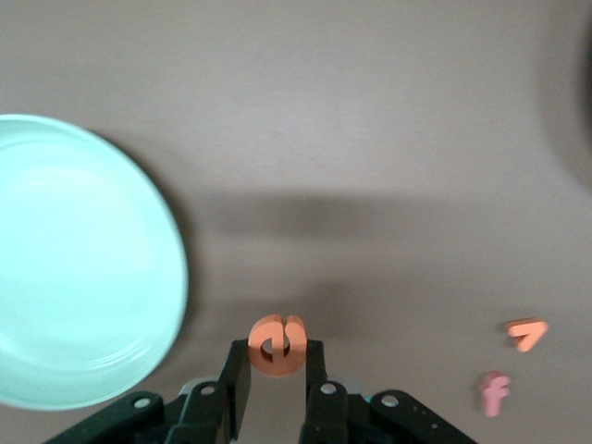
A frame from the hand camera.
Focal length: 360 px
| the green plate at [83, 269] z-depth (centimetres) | 24.8 |
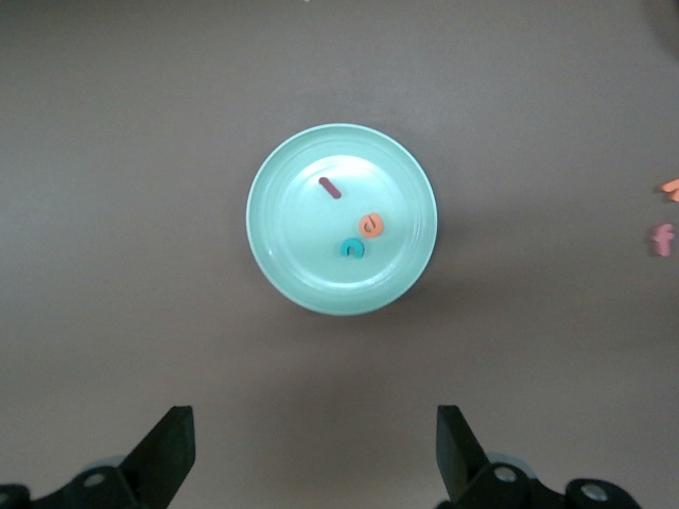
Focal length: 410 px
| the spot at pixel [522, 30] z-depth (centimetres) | 39.6 |
